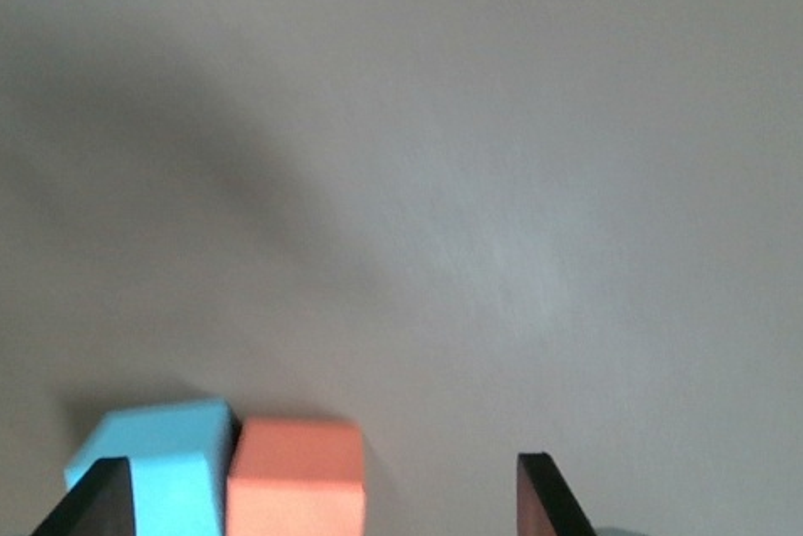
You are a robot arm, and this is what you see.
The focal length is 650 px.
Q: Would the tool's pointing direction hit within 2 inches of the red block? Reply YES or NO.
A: NO
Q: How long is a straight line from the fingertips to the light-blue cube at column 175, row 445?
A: 6.3 inches
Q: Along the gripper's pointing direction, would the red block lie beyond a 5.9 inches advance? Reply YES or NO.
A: NO
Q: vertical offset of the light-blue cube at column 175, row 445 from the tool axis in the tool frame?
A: down 2.2 inches
